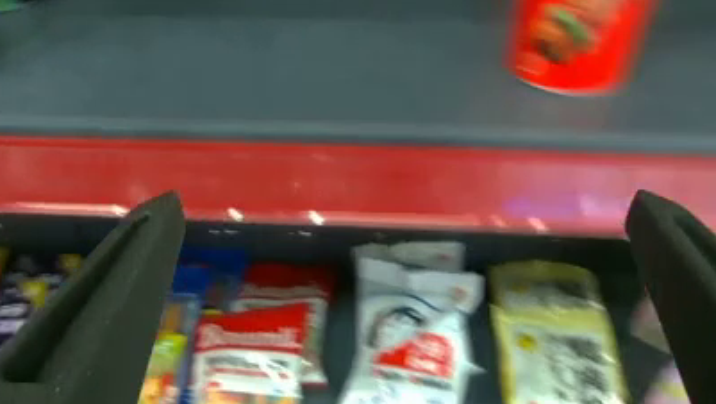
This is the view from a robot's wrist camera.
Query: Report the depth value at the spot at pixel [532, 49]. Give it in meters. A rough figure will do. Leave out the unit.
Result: 0.33
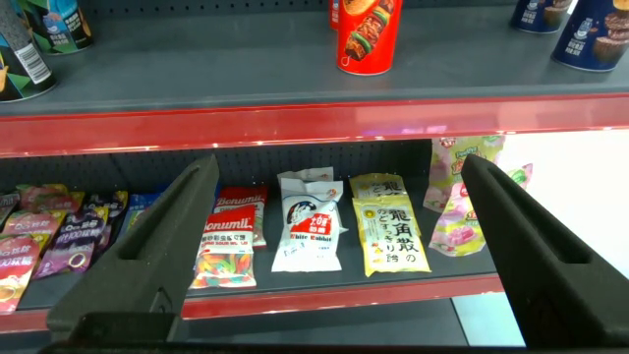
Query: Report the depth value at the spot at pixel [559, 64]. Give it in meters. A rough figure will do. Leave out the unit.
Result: 0.39
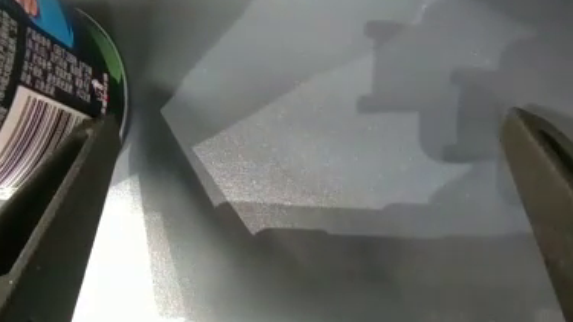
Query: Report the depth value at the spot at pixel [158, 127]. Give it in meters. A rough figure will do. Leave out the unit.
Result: 0.13
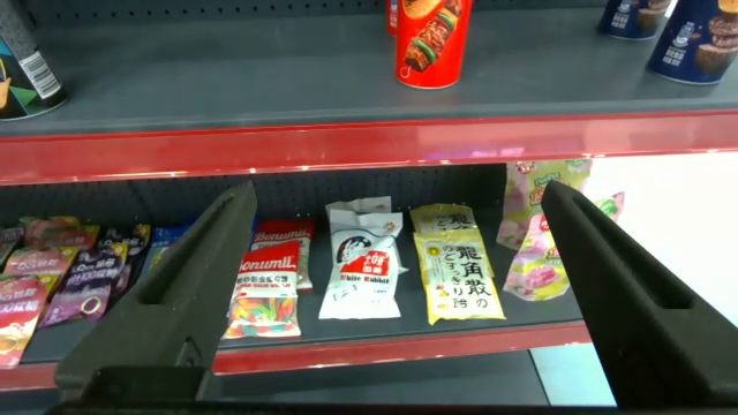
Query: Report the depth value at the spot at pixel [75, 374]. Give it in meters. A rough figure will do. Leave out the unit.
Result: 0.06
